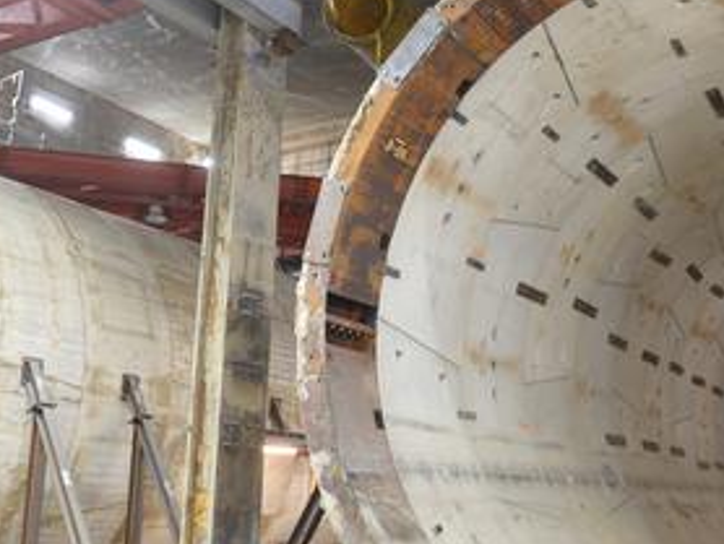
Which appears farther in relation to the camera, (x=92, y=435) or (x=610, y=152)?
(x=92, y=435)

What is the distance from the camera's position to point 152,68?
14.0 meters

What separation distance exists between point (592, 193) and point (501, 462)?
166 centimetres

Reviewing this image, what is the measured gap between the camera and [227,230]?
6623 millimetres

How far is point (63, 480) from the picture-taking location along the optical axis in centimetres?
617

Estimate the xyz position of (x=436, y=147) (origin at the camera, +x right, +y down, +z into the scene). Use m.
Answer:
(0.32, -0.55, 4.61)

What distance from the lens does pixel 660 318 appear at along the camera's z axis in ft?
26.1

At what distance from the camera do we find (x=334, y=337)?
433 cm

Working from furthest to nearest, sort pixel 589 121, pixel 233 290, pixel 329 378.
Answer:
pixel 233 290
pixel 589 121
pixel 329 378

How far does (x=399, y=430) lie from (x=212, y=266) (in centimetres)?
251

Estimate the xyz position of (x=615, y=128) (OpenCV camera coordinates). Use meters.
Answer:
(1.34, -0.76, 5.59)

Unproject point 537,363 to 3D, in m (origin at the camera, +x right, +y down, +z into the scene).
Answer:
(0.98, 0.50, 5.94)

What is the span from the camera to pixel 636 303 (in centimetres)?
739

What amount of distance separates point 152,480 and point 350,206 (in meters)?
4.03

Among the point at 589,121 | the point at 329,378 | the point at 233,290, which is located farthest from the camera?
the point at 233,290

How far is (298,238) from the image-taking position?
1029cm

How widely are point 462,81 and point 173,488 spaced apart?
4172 mm

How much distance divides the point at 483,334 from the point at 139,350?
3.05 metres

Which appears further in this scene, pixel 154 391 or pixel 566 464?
pixel 154 391

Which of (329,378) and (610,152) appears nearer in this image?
(329,378)

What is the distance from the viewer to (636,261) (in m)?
7.09

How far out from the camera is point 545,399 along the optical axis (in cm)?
600

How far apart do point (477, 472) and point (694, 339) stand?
15.1 feet
